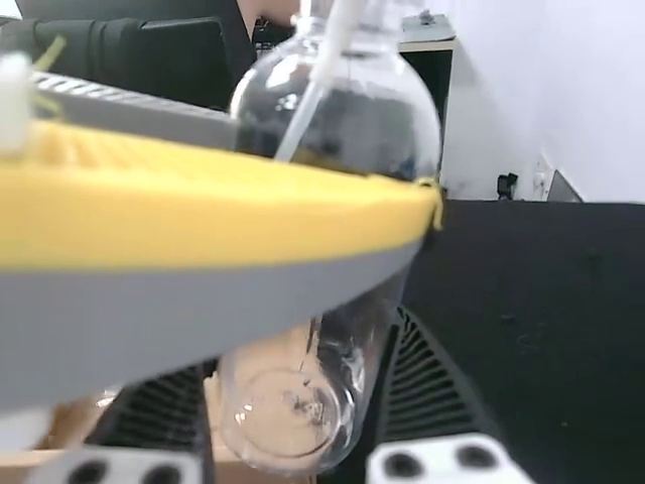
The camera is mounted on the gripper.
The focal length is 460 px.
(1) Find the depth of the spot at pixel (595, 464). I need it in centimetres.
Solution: approximately 22.1 cm
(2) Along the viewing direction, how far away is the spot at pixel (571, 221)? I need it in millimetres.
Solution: approximately 374 mm
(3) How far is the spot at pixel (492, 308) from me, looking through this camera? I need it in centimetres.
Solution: approximately 30.9 cm
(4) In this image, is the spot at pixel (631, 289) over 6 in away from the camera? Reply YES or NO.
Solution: YES
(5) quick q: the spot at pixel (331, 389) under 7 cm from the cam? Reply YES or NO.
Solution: NO
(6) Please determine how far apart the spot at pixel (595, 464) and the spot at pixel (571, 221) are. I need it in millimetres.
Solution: approximately 209 mm
